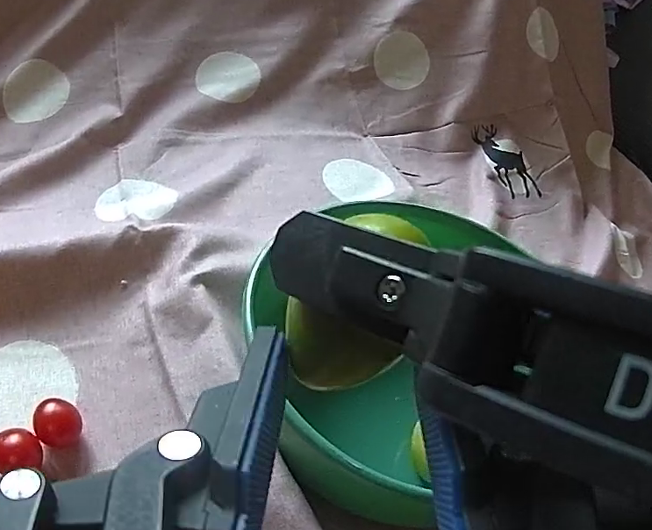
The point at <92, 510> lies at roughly 6.8 cm from the camera.
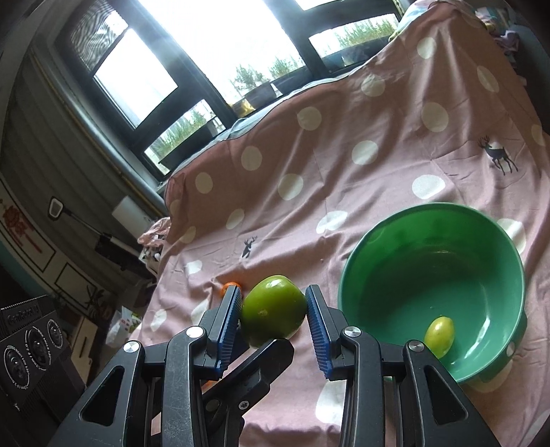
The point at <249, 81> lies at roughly 109.9 cm from the camera.
